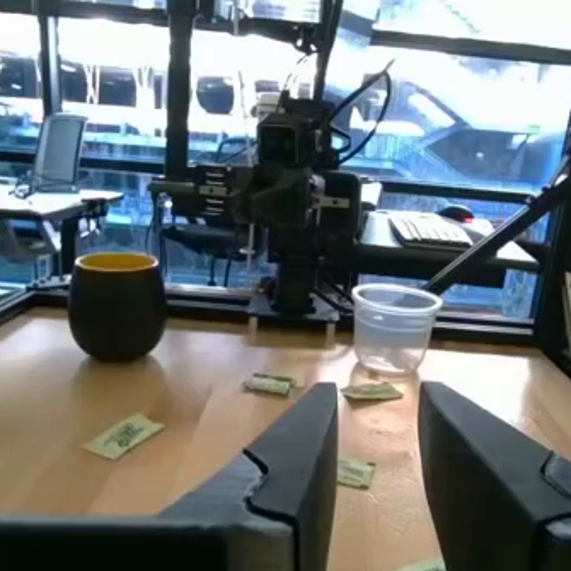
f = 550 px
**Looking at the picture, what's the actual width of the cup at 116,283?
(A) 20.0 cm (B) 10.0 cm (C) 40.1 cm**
B

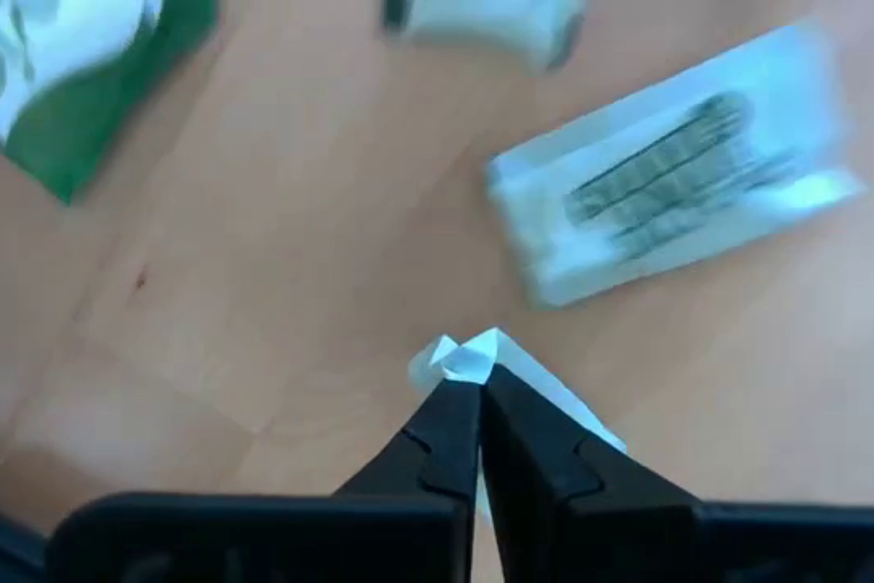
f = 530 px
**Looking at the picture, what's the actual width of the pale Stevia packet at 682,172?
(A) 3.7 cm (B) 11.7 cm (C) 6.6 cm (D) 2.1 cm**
A

